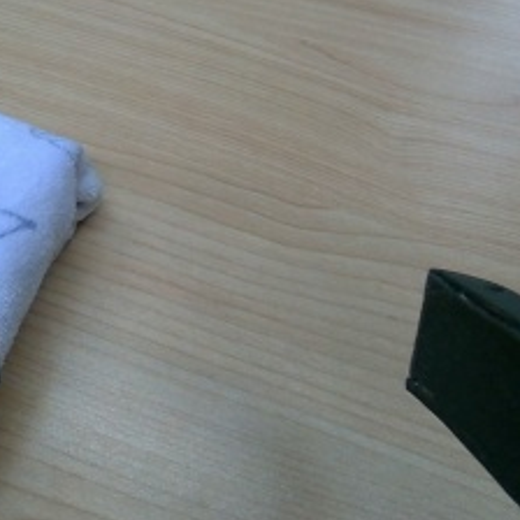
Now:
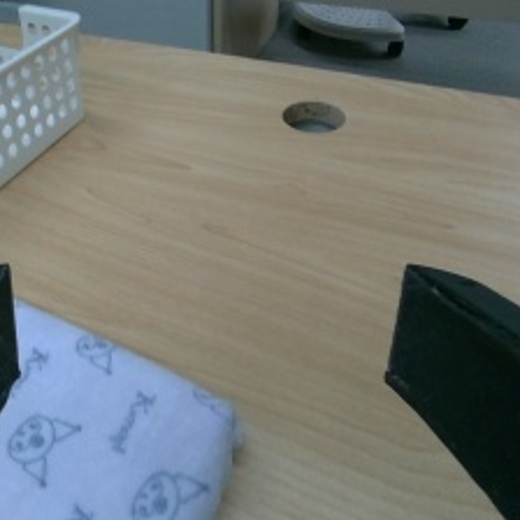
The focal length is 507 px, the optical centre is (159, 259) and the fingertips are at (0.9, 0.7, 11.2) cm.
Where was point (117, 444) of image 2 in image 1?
out of view
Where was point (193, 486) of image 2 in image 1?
[12, 220]
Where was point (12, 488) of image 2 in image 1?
out of view
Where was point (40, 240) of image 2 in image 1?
out of view
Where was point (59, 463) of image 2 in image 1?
out of view
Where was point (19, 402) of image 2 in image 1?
out of view
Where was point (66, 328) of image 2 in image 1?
out of view
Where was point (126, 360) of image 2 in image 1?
out of view
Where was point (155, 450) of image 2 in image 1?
out of view
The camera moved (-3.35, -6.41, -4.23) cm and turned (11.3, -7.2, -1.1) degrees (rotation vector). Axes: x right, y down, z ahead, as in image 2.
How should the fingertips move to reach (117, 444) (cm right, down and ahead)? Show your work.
Match in image 1: out of view, so can't triangulate
Depth ≈ 19.7 cm
Right of the camera = (x - centre x) * depth / focal length = (117 - 159) * 19.7 / 507 = -1.6 cm
Down from the camera = (y - centre y) * depth / focal length = (444 - 259) * 19.7 / 507 = 7.2 cm
From the fingertips = (right, down, depth) - fingertips = (-1.6, 7.2, 19.7) - (0.9, 0.7, 11.2) = (-2.5, 6.5, 8.5) cm
Is that point where the fingertips would close? no
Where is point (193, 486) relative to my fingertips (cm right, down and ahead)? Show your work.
Match in image 1: (12, 220)
Lens distortion: small
Corrected for the turn = (12, 220) rotated by (-11.3, 7.2, 1.1) degrees = (79, 318)
Parallax in y = 318 - 486 = -168 px
Pixels from centre = 318 - 259 = 59 px
Depth = (focal length * move down - pixels from centre * move ahead) / parallax = (507 * (-6.41) - 59 * (-4.23)) / (-168) = (-3249.87 - (-249.57)) / (-168) = -3000.3 / (-168) = 17.9 cm
Right of the camera = (x - centre x) * depth / focal length = (193 - 159) * 17.9 / 507 = 1.2 cm
Down from the camera = (y - centre y) * depth / focal length = (486 - 259) * 17.9 / 507 = 8.0 cm
From the fingertips = (right, down, depth) - fingertips = (1.2, 8.0, 17.9) - (0.9, 0.7, 11.2) = (0.3, 7.3, 6.7) cm
Is that point where the fingertips would close? no
